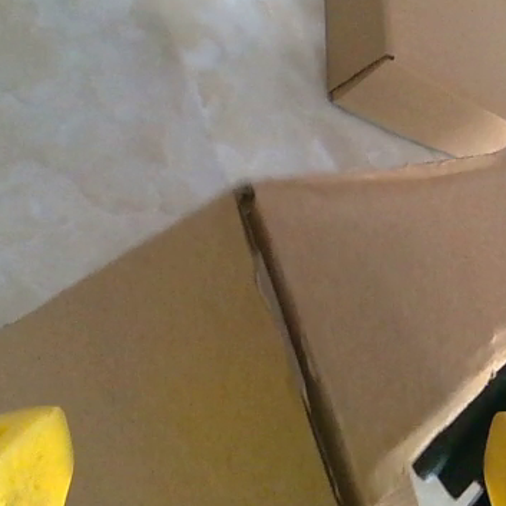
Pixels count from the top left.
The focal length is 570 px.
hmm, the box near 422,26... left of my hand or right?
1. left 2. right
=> 2.
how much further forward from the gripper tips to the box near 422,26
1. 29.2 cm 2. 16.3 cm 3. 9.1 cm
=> 1.
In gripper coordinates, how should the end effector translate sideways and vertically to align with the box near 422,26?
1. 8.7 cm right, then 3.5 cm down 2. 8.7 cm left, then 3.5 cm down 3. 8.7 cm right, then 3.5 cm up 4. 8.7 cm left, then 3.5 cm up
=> 3.
